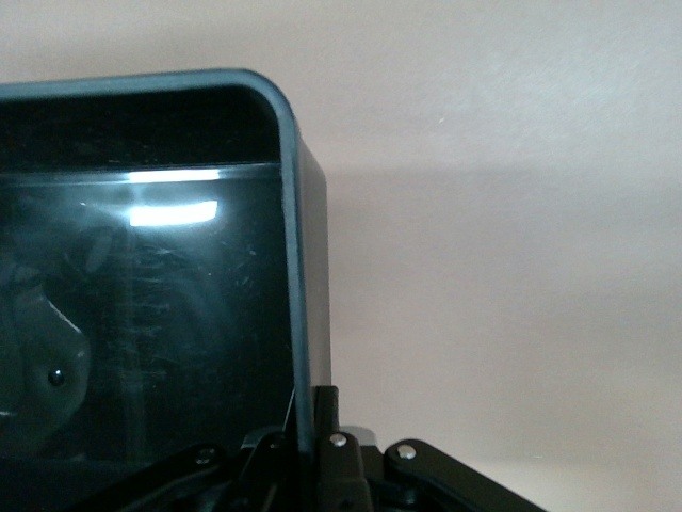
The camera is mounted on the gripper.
Operator: Please tell me the depth of pixel (224, 416) as seen from the camera. Tell me briefly.
Robot: Pixel (224, 416) appears at a camera distance of 0.215 m.
Operator: What's the length of the vector from pixel (639, 156) to pixel (640, 482)? Tell me briefly.
Robot: The distance separating pixel (639, 156) and pixel (640, 482) is roughly 0.293 m.
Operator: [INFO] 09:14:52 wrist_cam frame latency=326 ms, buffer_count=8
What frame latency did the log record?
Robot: 326 ms
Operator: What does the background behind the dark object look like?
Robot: It is a plain, pale beige surface with soft shadows and a slight sheen.
Operator: Is the point @ (293, 268) nearer to the camera than pixel (520, 220), or the other way round? Use a full sentence.
Robot: Of pixel (520, 220) and the point @ (293, 268), the camera is closer to the point @ (293, 268).
Operator: How far is pixel (362, 426) from me, looking through this camera? Tell me briefly.
Robot: The z-distance from the camera to pixel (362, 426) is 0.388 m.
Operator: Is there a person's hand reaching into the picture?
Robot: No, there isn't.
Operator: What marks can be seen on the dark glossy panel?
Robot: It has bright white reflections and faint scratches or smudges.
